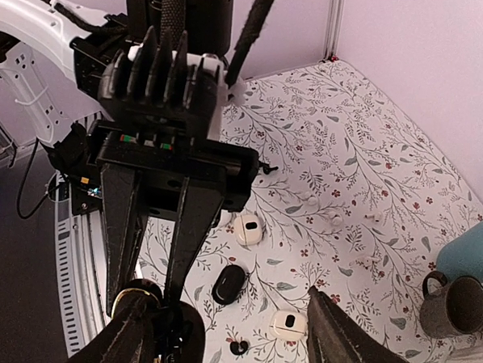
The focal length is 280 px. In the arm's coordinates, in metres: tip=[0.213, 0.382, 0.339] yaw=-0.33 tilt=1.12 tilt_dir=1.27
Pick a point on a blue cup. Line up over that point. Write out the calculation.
Blue cup: at (455, 255)
Where the gripper would land: (245, 342)
Gap right in the picture ≈ 0.347 m
Gap up in the picture ≈ 0.066 m
Picture right, in the arm's axes = (cos(yaw), sin(yaw)) = (cos(-0.33), sin(-0.33)) = (0.946, -0.324)
Picture up, in the arm's axes = (-sin(yaw), cos(yaw)) = (0.324, 0.946)
Move = gap right × picture right + gap up × picture up = 0.347 × (0.946, -0.324) + 0.066 × (0.324, 0.946) = (0.350, -0.050) m
Goal = tip + move = (0.213, 0.382) + (0.350, -0.050) = (0.563, 0.332) m
Distance to move = √(0.350² + (-0.050)²) = 0.354 m
Lined up to begin with (within 0.02 m)? 0.354 ≥ 0.02, so no
